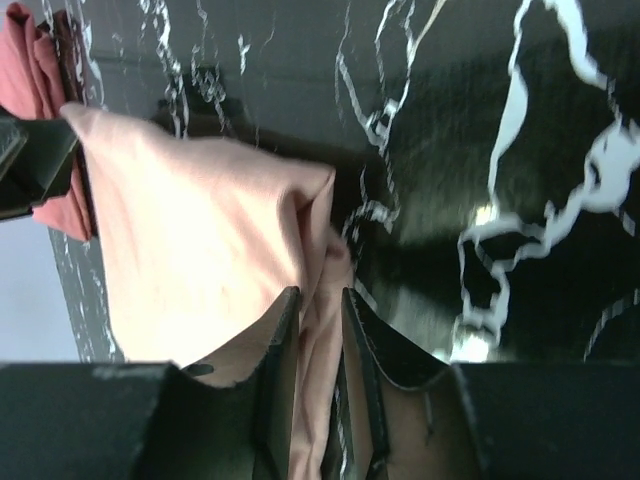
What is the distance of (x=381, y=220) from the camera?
0.496ft

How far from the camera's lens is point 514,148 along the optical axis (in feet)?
0.367

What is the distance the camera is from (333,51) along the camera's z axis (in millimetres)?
149

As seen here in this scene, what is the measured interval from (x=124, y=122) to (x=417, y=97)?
17.4 centimetres

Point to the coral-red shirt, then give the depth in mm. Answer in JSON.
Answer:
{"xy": [36, 61], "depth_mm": 389}

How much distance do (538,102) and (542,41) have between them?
1.5 cm

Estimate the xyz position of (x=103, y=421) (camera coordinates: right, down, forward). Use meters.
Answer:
(-0.018, 0.014, 0.031)

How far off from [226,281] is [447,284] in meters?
0.103

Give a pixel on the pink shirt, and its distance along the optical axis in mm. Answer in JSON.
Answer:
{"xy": [200, 240], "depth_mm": 190}

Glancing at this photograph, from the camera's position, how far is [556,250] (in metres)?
0.110

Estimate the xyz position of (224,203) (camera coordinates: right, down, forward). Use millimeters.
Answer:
(-42, -17, 165)

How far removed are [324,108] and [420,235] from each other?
0.213 ft

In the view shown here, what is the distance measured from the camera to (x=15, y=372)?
0.112 ft

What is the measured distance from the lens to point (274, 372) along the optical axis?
0.294ft

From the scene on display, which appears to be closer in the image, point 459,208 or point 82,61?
point 459,208

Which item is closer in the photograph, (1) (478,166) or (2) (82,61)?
(1) (478,166)

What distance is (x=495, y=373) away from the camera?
0.034 meters

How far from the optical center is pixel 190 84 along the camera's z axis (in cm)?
22.7

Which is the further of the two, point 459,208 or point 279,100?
point 279,100
